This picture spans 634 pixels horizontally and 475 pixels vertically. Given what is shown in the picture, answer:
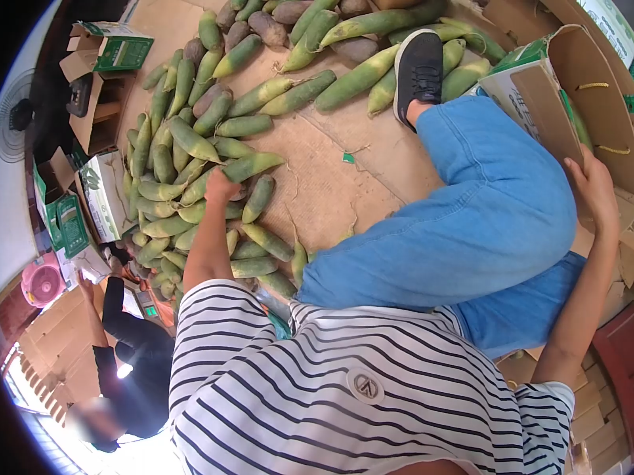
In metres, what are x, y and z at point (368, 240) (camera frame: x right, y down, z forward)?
(0.068, 0.004, 0.318)

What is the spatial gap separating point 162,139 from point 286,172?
0.411 metres

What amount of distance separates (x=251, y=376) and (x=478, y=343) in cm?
38.0

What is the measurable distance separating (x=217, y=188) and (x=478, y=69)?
65.2 cm

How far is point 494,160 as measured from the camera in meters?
0.181

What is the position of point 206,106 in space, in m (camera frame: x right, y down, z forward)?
(-0.326, -0.365, 0.568)

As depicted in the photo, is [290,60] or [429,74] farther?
[290,60]

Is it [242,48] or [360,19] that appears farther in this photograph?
[242,48]

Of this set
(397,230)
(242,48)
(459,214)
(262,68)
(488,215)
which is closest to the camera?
(488,215)

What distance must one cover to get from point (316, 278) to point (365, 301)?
9.5cm

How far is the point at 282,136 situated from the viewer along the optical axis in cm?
62.4

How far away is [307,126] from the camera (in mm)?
594

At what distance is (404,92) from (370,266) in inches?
14.98

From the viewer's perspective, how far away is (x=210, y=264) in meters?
0.333

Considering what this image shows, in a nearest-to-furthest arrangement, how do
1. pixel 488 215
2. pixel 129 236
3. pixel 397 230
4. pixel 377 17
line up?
pixel 488 215
pixel 397 230
pixel 377 17
pixel 129 236

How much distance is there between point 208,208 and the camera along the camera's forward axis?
0.425 m

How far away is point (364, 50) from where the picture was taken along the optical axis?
423 mm

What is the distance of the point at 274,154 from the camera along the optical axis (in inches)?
24.40

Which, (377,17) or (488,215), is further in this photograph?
(377,17)

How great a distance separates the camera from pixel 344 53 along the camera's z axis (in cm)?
44.1

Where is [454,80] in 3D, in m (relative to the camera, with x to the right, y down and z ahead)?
(0.308, -0.369, 0.411)

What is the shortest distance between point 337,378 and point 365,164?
1.714ft

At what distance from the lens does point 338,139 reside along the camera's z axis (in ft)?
1.907
